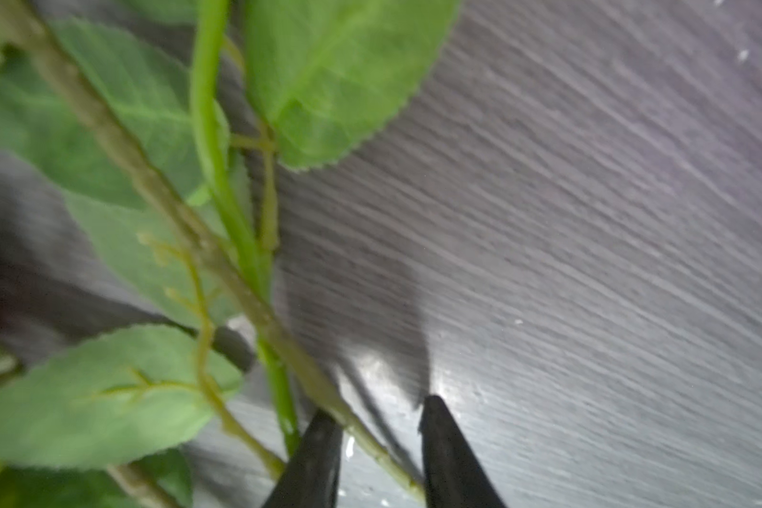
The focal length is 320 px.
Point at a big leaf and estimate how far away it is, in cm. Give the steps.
Location: (110, 402)
Edges: (65, 351), (100, 468)
Span in the image = √((100 − 65)² + (468 − 351)²) = 122 px
Physical span ≈ 2.8 cm
Distance from the camera = focal length × physical span / span in the image = 320 × 2.8 / 122 = 7.3 cm
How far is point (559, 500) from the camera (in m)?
0.119
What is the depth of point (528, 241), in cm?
8.7
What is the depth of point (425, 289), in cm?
8.7
